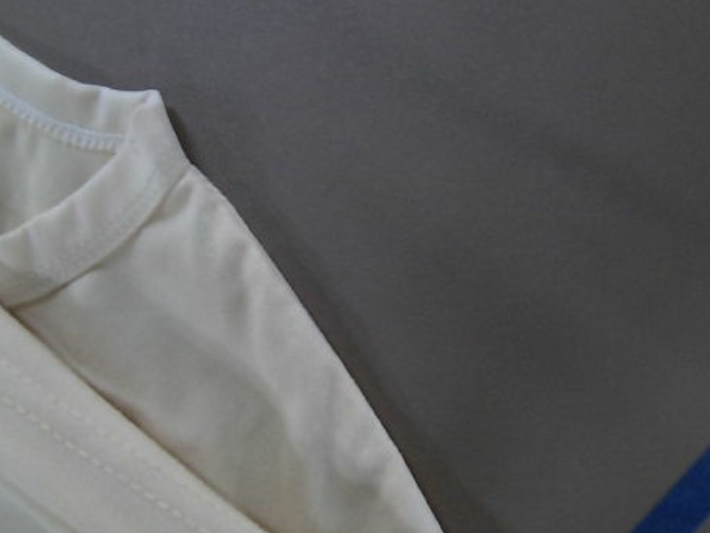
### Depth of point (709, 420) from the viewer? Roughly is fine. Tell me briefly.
Approximately 167 mm.

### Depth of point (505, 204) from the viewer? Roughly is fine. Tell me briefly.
Approximately 177 mm.

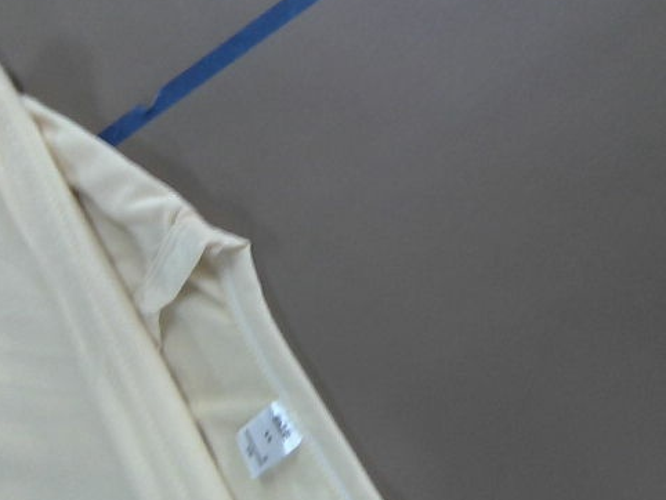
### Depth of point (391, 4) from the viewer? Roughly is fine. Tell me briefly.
Approximately 258 mm.

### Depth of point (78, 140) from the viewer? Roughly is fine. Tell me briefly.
Approximately 296 mm.

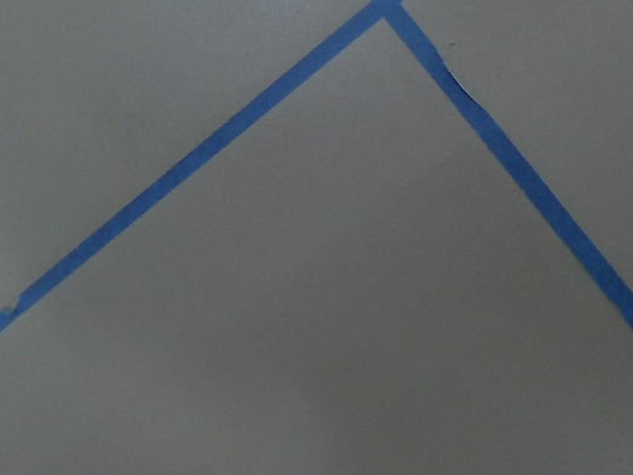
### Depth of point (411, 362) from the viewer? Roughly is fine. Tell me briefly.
Approximately 271 mm.

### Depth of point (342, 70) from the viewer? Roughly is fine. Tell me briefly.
Approximately 281 mm.

